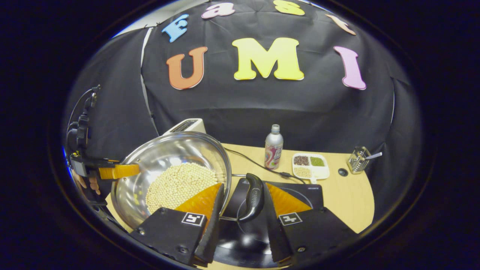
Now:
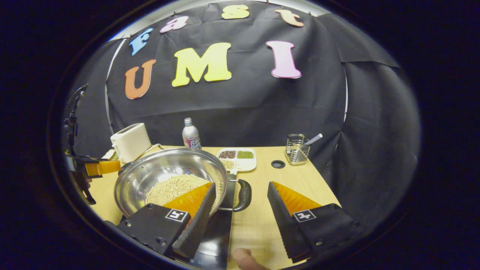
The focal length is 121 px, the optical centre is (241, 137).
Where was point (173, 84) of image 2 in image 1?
[236, 76]
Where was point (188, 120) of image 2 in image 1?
[275, 127]
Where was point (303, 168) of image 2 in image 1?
[359, 177]
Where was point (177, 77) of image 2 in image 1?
[241, 69]
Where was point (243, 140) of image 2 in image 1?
[307, 142]
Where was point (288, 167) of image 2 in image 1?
[350, 176]
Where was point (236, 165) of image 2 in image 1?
[312, 173]
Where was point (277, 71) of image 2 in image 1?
[347, 80]
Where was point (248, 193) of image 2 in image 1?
moved
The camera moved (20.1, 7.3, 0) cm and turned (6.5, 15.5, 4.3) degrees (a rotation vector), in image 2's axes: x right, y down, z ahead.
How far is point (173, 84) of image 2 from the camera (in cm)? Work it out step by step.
Same point in image 1: (236, 76)
Lens distortion: too large to triangulate
Depth by eye ≈ 56.9 cm
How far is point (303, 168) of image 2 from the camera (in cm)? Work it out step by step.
Same point in image 1: (359, 177)
Lens distortion: too large to triangulate
Depth by eye ≈ 39.0 cm
